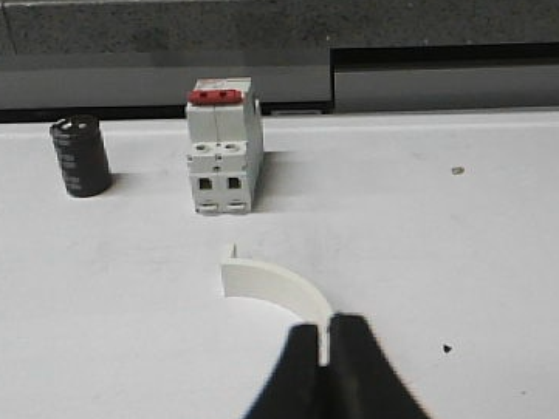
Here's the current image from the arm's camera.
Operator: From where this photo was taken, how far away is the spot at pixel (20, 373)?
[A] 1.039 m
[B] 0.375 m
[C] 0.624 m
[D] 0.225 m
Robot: B
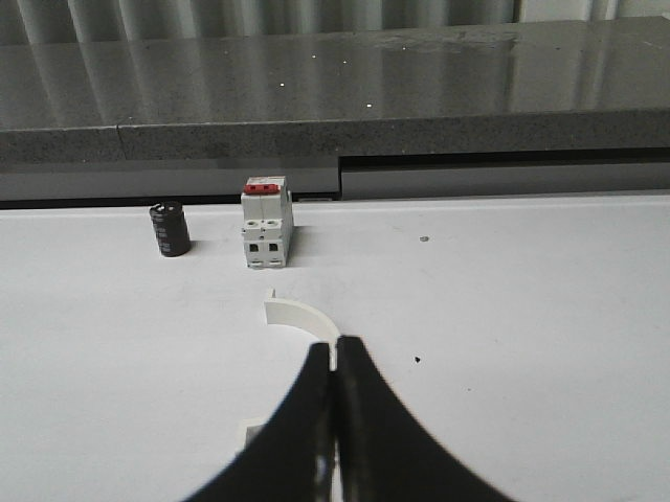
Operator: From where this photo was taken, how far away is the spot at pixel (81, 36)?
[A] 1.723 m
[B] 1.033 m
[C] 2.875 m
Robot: B
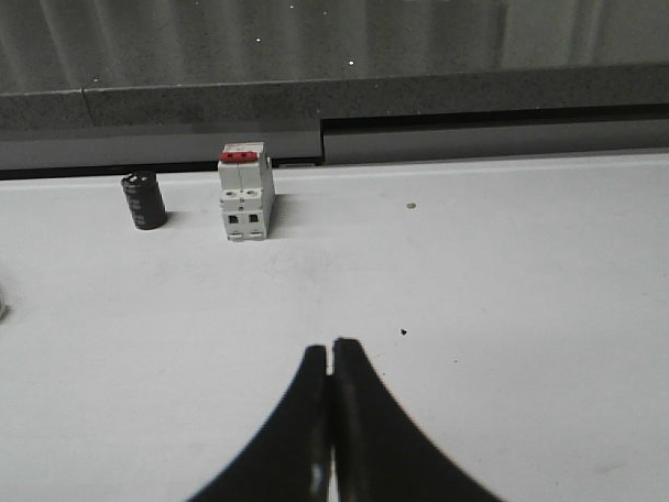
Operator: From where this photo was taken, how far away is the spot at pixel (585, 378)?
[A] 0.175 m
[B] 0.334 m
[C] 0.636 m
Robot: B
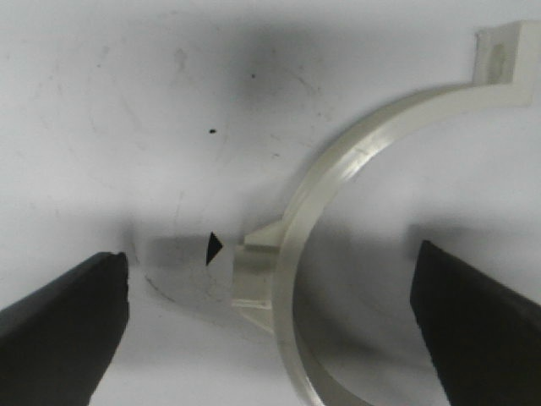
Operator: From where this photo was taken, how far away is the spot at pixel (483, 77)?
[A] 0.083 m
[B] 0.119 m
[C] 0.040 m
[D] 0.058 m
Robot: B
